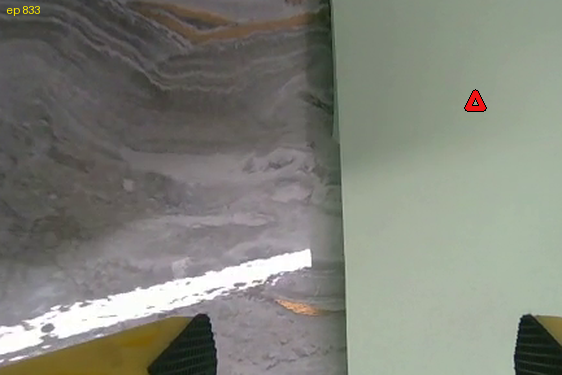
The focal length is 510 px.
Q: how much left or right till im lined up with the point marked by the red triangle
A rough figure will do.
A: right by 3 centimeters
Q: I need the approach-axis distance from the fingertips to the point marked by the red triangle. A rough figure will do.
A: approximately 7 centimeters
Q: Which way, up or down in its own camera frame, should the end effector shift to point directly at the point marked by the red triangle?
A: up
